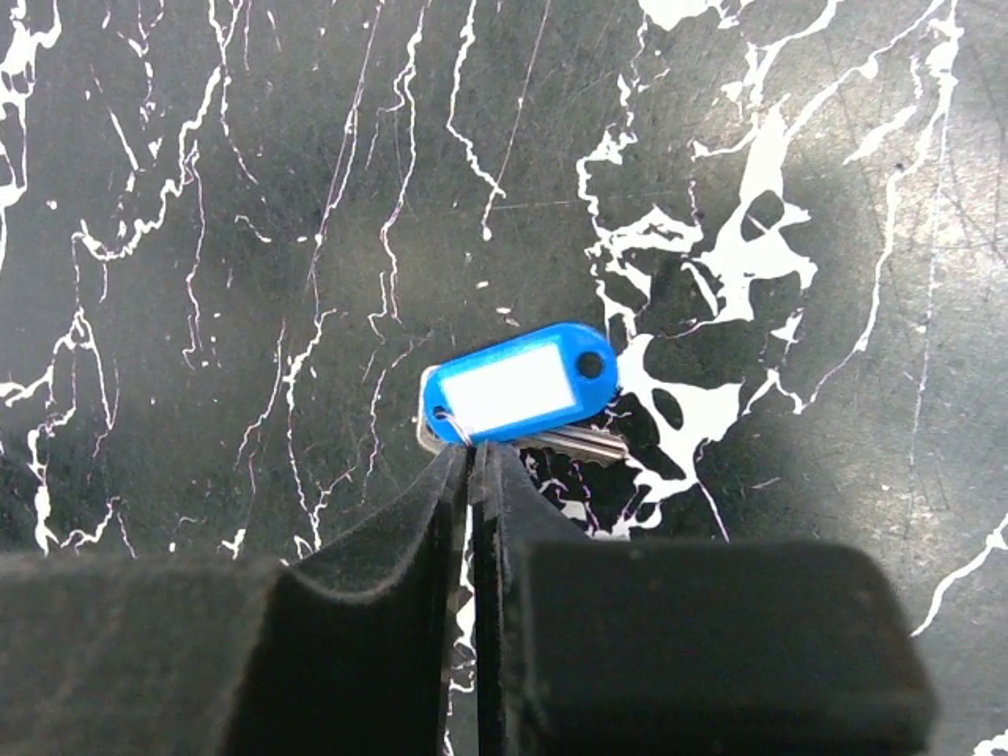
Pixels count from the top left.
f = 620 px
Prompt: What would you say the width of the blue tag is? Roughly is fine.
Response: 2 cm

